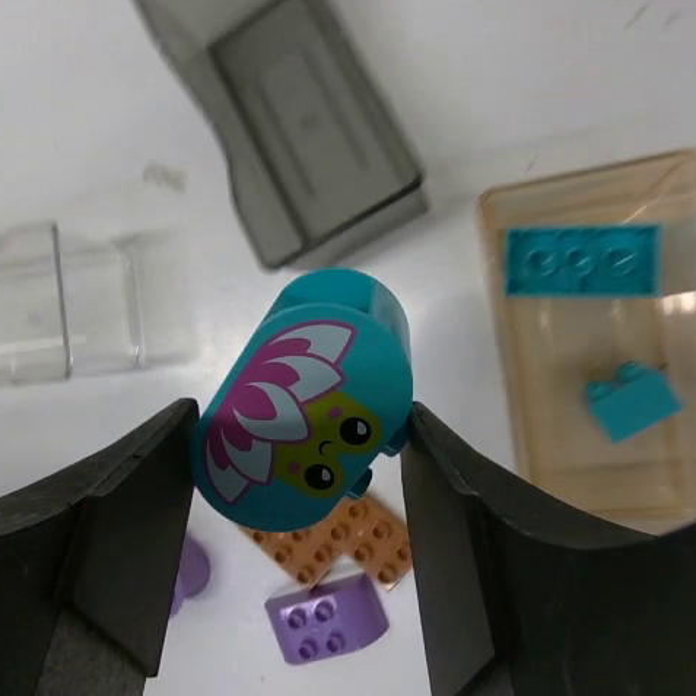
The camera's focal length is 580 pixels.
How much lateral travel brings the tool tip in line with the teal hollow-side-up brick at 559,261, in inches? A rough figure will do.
right 4 inches
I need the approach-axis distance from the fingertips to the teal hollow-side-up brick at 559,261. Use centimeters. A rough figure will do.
11 centimeters
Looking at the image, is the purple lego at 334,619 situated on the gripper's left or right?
right
